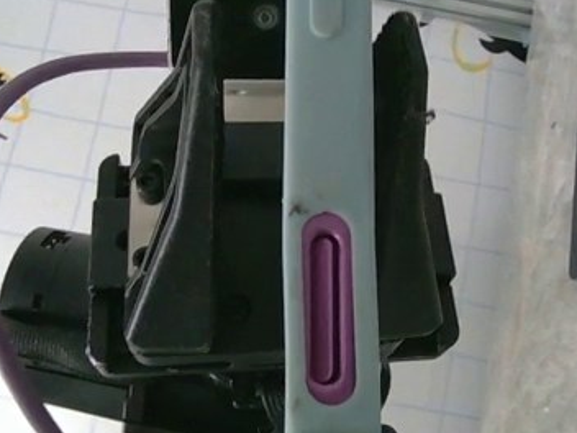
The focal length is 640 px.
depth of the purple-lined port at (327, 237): 77 millimeters
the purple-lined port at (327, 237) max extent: 22 millimeters
